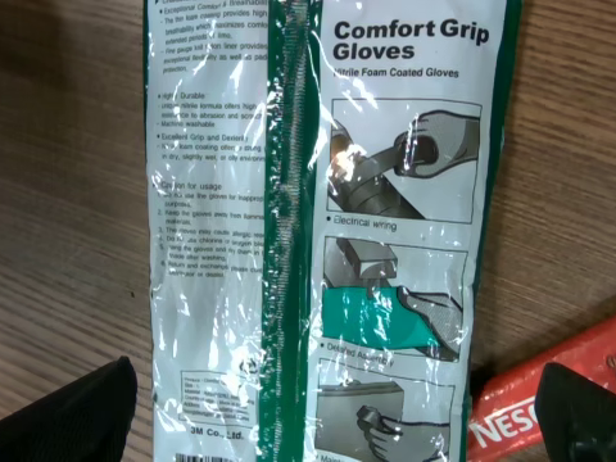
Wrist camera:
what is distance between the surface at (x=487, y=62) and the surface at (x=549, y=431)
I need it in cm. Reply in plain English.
~10.6 cm
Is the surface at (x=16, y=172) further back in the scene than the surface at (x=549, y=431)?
yes
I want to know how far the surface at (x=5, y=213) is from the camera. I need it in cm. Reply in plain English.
Roughly 21.2 cm.
